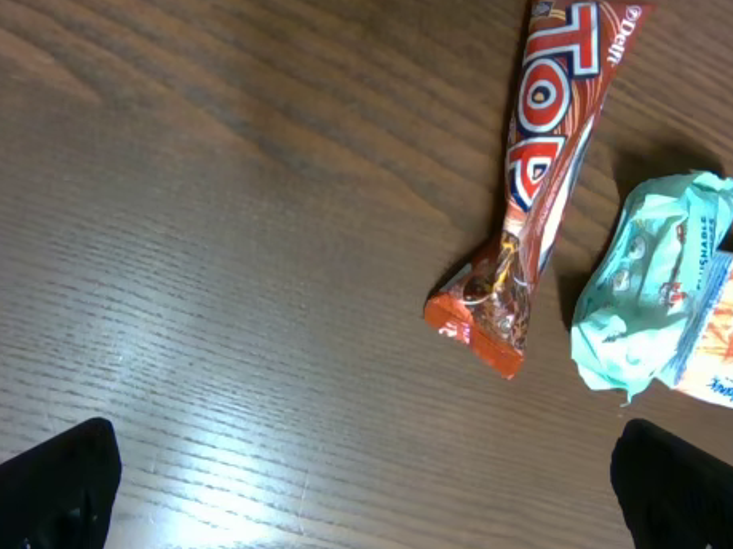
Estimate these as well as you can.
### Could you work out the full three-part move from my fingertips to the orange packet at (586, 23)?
Right: 9.3 cm, up: 6.8 cm and forward: 16.7 cm.

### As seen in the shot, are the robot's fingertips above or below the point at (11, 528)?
Above.

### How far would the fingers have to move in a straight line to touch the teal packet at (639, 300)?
Approx. 20.0 cm.

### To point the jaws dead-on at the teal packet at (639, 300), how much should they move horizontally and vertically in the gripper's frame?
Right: 13.1 cm and down: 5.1 cm.

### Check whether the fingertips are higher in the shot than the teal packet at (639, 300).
No.

